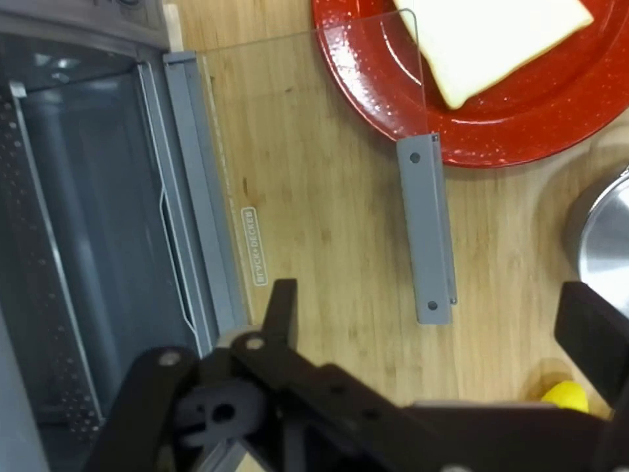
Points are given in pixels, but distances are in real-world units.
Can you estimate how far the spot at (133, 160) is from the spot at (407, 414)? 32.8 centimeters
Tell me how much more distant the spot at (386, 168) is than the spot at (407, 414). About 31.0 centimeters further away.
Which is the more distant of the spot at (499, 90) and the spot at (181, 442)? The spot at (499, 90) sits farther back.
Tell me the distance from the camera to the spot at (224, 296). About 38.3 centimeters from the camera.
